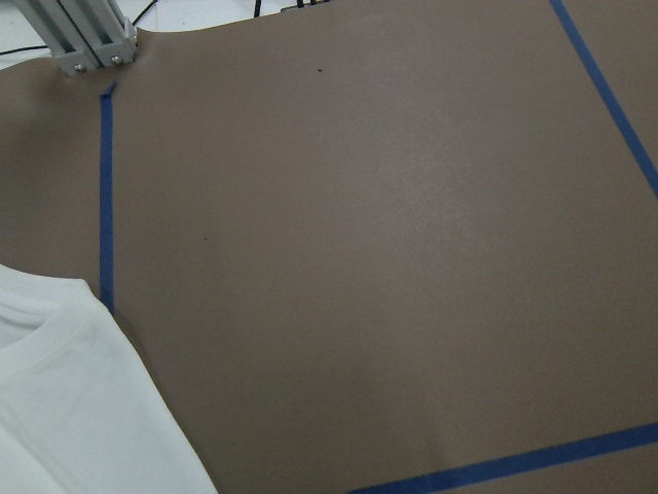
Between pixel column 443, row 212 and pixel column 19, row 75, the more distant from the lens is pixel column 19, row 75.
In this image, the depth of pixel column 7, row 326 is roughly 13.0 inches.
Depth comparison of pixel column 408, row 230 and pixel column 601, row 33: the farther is pixel column 601, row 33.
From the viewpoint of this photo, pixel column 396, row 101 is 15.2 inches away.
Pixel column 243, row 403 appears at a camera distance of 11.8 inches.
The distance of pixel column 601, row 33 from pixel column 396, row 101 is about 7.3 inches.
